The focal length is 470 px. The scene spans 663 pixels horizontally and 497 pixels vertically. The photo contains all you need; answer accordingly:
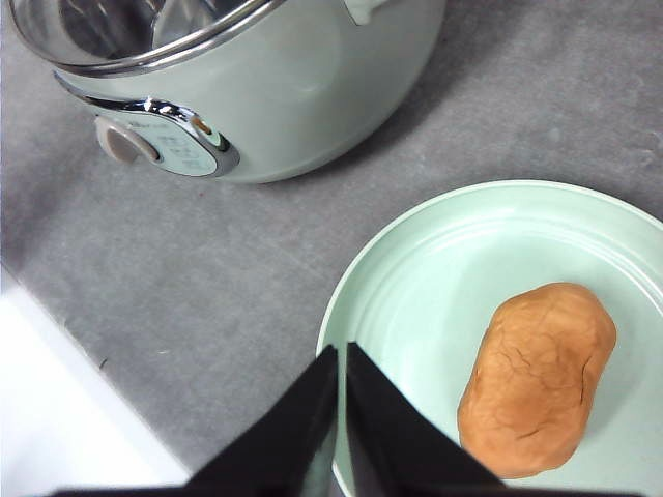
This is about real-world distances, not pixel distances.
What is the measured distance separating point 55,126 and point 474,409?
45.6cm

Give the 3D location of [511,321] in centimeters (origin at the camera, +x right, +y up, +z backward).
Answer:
(7.4, -3.2, -20.4)

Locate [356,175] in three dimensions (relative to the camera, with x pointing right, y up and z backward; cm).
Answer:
(1.1, 4.9, -31.9)

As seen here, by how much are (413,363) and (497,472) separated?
0.080m

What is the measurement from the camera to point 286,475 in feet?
0.225

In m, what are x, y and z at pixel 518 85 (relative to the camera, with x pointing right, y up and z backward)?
(0.113, 0.103, -0.299)

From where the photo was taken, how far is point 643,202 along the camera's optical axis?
25.2cm

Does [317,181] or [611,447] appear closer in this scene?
[611,447]

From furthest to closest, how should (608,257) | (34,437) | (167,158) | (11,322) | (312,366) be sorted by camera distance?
(11,322) → (34,437) → (167,158) → (608,257) → (312,366)

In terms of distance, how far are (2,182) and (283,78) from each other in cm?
37.1

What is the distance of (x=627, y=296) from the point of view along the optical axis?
235 millimetres

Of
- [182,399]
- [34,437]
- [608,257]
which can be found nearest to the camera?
[608,257]

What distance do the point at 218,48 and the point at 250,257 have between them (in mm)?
151

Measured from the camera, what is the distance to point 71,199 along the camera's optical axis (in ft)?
1.343

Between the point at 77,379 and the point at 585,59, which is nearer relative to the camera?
the point at 585,59

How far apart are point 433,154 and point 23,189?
0.379 metres

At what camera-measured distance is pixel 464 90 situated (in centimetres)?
31.1

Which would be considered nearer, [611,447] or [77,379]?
[611,447]

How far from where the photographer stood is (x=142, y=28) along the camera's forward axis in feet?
1.152

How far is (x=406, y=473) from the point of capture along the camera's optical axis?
69 mm

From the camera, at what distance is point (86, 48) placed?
26.8 cm

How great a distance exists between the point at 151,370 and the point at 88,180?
0.189m

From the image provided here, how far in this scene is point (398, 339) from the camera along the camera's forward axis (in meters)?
0.268
